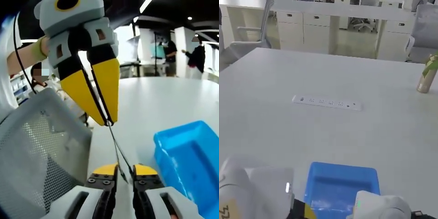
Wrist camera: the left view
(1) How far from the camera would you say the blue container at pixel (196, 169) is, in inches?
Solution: Roughly 3.6 in.
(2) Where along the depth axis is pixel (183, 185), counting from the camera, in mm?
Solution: Roughly 82 mm.
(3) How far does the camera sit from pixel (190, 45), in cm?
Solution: Roughly 192.3 cm.
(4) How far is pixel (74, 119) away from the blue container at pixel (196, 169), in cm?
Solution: Roughly 27.6 cm.
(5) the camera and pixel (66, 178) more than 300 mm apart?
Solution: No.
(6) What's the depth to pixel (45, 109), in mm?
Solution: Roughly 169 mm.
